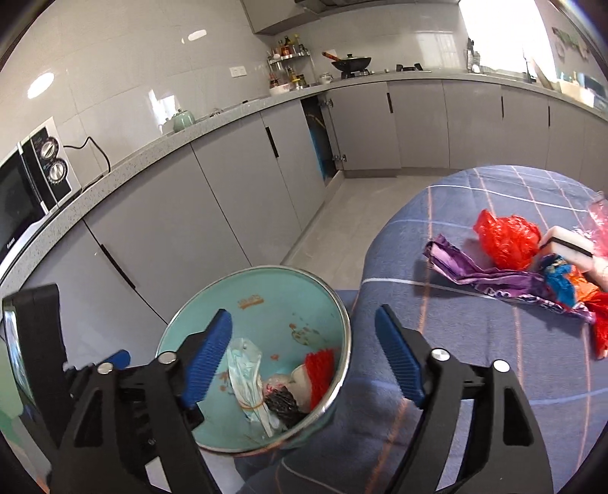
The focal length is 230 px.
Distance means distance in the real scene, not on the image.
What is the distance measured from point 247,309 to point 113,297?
424 millimetres

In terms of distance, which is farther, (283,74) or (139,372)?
(283,74)

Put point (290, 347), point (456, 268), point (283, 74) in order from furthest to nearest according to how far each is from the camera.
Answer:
point (283, 74) > point (290, 347) > point (456, 268)

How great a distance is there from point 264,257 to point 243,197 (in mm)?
282

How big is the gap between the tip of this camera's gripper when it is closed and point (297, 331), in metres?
0.243

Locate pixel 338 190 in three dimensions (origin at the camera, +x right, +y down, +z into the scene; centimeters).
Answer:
(28.6, -44.7, 171.5)

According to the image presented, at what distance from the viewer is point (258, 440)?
0.771ft

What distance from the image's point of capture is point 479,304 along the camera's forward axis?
0.482ft

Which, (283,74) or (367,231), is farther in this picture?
(283,74)

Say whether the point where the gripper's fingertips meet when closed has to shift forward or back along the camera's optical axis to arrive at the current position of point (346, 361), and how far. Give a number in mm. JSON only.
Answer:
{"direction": "forward", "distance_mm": 35}

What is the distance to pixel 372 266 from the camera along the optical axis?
22.0 centimetres

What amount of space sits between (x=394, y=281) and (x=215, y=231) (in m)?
0.678

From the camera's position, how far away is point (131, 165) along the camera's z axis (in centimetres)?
44.5

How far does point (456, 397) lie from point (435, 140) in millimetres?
1731

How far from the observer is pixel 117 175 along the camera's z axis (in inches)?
16.35

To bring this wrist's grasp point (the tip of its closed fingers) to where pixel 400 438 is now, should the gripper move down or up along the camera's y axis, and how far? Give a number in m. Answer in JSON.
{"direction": "down", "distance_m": 0.073}

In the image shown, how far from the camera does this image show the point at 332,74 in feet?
5.347

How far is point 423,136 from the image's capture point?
52.34 inches

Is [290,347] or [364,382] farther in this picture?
[290,347]

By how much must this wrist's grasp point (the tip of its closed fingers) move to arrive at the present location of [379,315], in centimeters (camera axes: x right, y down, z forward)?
(3.6, -0.6, -2.6)

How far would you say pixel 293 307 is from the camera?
315mm

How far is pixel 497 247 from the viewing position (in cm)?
14.5

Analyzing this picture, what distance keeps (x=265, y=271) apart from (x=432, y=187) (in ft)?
0.847

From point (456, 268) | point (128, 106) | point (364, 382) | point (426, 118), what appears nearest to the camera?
point (364, 382)

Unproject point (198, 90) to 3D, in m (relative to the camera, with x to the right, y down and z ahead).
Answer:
(-0.643, -1.004, 1.125)

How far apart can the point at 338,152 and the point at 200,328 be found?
67.27 inches

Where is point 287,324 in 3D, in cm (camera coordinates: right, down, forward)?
(-2.0, 11.4, 34.7)
